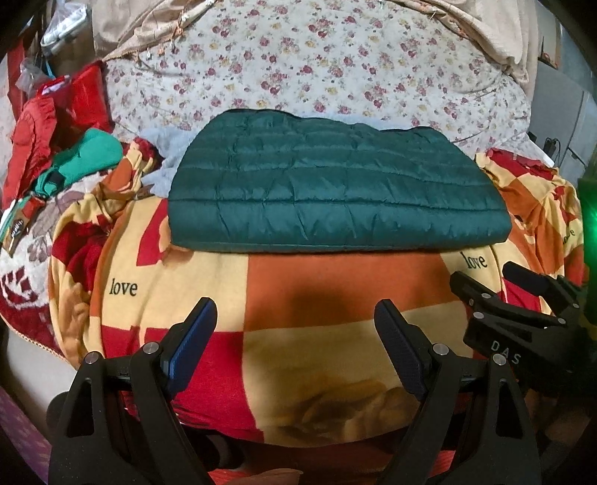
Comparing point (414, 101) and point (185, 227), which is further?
point (414, 101)

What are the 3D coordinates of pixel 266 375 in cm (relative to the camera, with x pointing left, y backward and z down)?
(2.7, -18.9, 12.3)

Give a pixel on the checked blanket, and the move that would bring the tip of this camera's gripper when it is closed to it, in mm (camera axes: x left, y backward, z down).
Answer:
(284, 295), offset (11, -104, 18)

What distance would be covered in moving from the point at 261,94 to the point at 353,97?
0.737ft

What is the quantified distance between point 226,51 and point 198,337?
0.648 m

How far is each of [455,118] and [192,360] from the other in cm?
76.4

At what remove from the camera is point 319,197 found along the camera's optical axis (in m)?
0.217

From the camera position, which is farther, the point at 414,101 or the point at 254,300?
the point at 414,101

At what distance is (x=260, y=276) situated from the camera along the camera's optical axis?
0.809 ft

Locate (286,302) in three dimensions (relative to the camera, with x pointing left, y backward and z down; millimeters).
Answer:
(10, -230, 59)

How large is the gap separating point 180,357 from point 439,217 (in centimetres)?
26.3

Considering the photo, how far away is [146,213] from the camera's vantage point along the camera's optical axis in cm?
33.6

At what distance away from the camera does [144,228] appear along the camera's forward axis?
30.7cm

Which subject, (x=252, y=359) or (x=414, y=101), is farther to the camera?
(x=414, y=101)

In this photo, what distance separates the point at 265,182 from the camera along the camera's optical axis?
0.731 ft

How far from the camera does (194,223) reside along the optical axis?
21.7cm

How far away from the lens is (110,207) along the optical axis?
0.316 m

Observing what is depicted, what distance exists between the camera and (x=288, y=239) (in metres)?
0.226

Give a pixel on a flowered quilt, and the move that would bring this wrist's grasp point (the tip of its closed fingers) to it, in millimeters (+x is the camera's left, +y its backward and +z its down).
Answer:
[299, 67], offset (-9, -309, -465)
